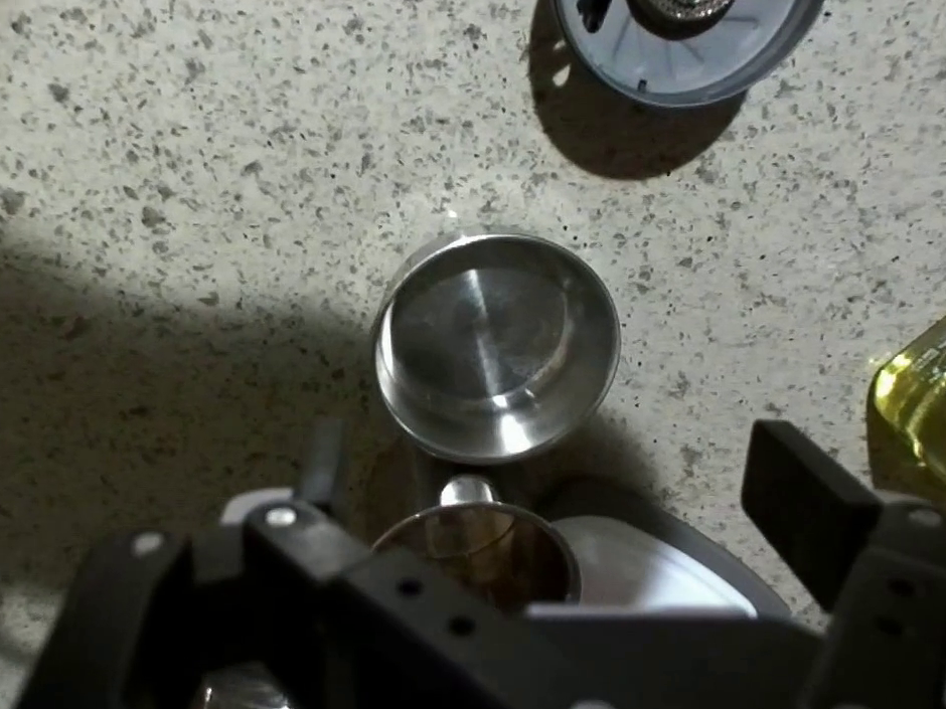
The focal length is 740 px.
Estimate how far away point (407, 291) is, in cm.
34.6
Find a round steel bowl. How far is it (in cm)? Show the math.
Pixel: (497, 328)
Edge pixels: (373, 348), (618, 348)
Size in the image = 618 - 373 = 245 px
Actual size ≈ 11.2 cm
Distance from the camera = focal length · actual size / size in the image = 740 · 11.2 / 245 = 33.8 cm
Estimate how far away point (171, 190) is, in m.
0.322
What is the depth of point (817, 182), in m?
0.342
